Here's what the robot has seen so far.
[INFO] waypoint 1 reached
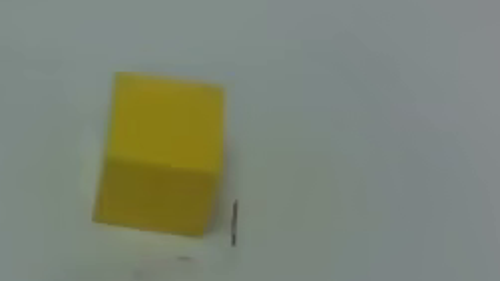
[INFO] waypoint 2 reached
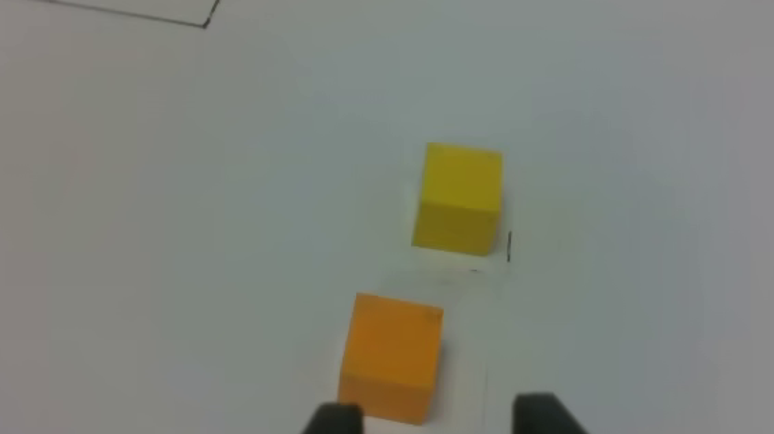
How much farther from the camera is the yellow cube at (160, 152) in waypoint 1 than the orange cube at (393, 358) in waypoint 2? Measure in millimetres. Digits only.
57
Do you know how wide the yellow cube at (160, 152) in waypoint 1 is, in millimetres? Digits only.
41
